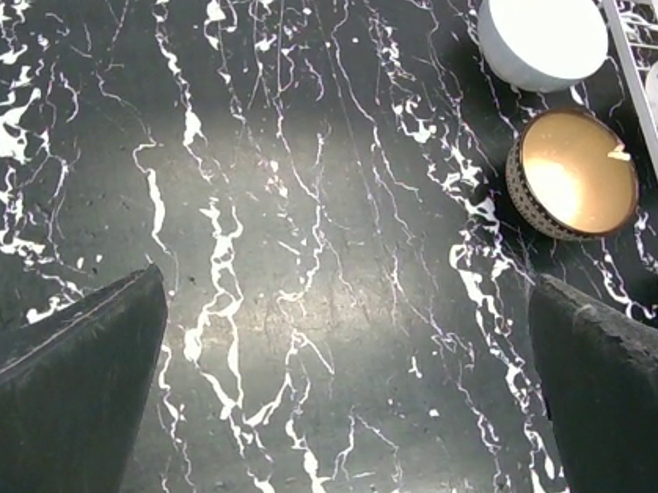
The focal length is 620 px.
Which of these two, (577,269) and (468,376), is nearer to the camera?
(468,376)

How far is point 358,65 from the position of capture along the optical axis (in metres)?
0.522

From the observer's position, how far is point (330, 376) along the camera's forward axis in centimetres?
43.7

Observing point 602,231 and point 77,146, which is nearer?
point 77,146

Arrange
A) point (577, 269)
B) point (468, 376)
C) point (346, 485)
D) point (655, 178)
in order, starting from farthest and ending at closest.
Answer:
point (655, 178) > point (577, 269) > point (468, 376) > point (346, 485)

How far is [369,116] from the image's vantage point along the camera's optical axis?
50.9cm

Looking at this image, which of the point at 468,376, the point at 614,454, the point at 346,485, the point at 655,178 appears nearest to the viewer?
the point at 614,454

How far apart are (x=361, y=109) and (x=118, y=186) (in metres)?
0.203

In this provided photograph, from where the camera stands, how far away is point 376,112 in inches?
20.16

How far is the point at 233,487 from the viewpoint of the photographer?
0.400m

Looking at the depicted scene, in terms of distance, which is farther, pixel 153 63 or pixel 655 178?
pixel 655 178

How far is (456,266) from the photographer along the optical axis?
490 millimetres

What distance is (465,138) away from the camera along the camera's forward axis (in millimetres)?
530

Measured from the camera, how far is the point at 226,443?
0.406m

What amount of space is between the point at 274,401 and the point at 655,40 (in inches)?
22.16

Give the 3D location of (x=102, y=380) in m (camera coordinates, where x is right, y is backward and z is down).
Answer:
(-0.041, -0.114, 0.024)

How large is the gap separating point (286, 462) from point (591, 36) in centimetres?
42.7

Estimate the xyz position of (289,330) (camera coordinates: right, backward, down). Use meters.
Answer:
(-0.027, -0.439, 0.058)

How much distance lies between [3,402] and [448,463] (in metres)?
0.405

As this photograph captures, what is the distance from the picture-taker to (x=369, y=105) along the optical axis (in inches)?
20.17

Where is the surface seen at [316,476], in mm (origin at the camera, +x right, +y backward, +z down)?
(-8, -416, 151)

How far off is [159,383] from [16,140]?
0.635 ft

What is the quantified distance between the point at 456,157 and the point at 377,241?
4.32 inches
